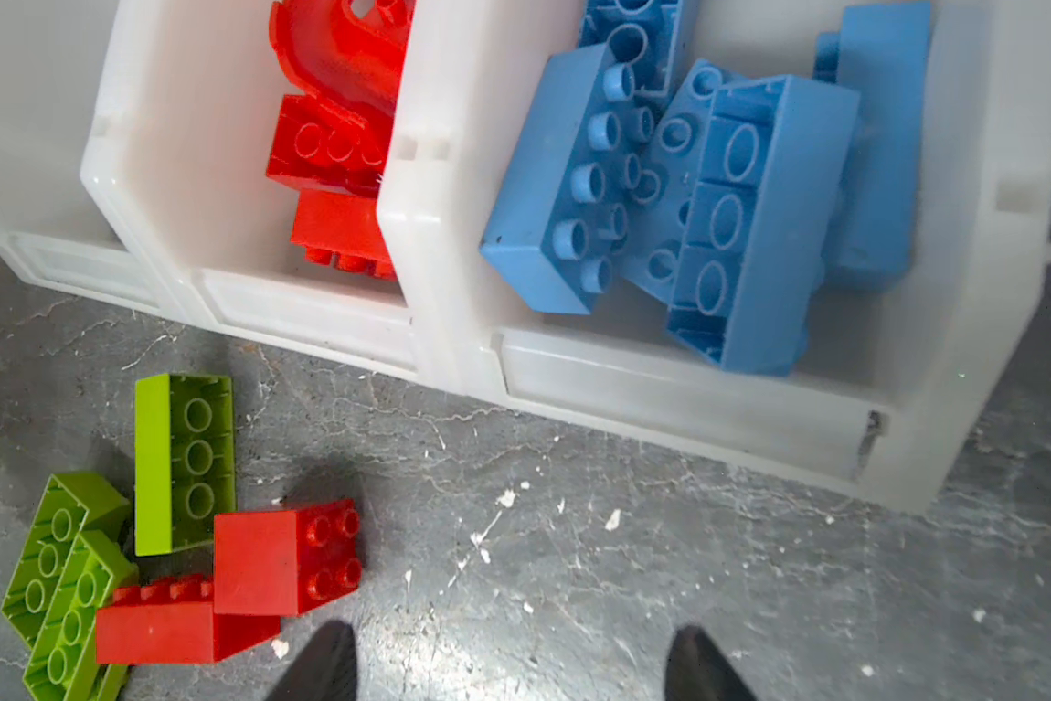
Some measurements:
which farther the blue lego at (559, 222) vs the green lego at (181, 405): green lego
the red lego at (285, 554) major axis length (centimetres): 4.7
the red lego at (285, 554) camera depth (centimetres): 20.4
